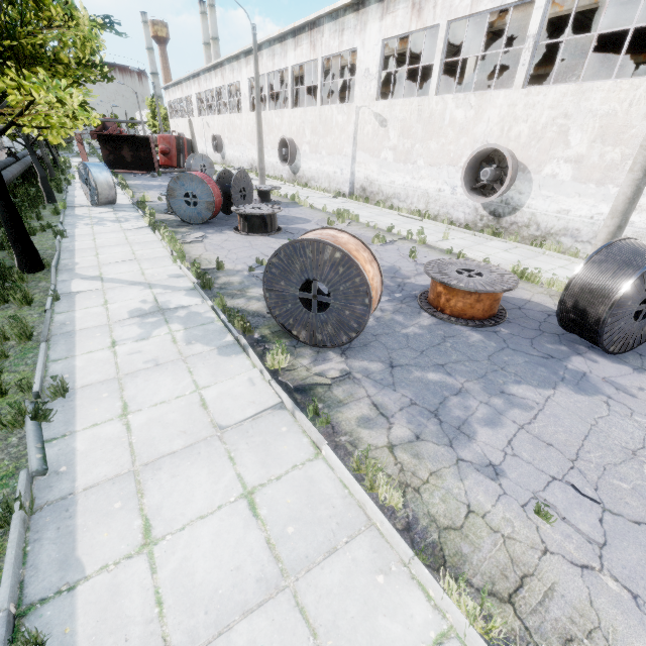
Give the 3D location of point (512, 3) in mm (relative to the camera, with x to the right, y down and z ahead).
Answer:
(6917, -11676, 11805)

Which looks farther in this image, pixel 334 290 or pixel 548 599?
pixel 334 290

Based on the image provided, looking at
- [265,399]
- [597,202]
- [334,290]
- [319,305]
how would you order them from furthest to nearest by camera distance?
[597,202]
[319,305]
[334,290]
[265,399]

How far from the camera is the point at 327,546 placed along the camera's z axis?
320cm

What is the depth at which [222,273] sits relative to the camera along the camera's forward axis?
9375 millimetres

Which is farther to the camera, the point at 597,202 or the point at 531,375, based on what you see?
the point at 597,202

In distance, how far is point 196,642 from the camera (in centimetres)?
256

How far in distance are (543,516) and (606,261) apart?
15.7 ft

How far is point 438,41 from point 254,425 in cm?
1796

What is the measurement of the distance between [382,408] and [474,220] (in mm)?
13160

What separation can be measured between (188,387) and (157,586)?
2704mm

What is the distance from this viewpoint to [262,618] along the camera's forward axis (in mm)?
2701

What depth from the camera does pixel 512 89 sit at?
12484 mm

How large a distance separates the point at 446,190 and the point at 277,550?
16544 millimetres

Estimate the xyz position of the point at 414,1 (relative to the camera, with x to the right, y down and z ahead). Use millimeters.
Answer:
(4160, -14642, 14711)

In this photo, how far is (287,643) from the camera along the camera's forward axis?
2572mm

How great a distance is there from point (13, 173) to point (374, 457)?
25515 millimetres

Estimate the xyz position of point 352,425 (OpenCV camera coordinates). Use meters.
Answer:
(0.42, 1.45, 4.56)

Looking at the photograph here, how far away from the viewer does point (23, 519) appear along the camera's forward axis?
323 centimetres

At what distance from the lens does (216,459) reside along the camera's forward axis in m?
4.00

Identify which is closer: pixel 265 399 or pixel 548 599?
pixel 548 599

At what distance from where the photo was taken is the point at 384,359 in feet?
19.5

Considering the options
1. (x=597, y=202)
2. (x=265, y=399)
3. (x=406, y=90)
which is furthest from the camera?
(x=406, y=90)
